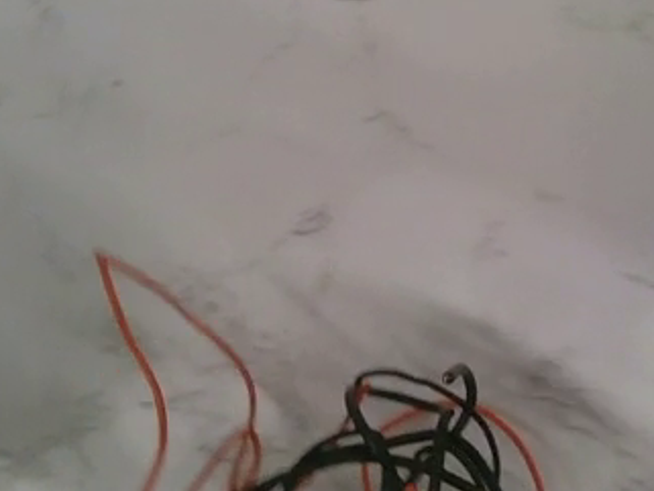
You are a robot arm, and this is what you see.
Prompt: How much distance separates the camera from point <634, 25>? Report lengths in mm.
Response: It's 204 mm away.

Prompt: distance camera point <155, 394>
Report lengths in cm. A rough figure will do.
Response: The depth is 27 cm.

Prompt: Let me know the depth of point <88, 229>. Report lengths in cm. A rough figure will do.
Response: 29 cm from the camera.

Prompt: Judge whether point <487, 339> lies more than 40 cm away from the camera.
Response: No

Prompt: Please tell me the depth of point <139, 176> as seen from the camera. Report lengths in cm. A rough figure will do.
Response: Its depth is about 29 cm.

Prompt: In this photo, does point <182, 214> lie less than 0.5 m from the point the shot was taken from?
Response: Yes

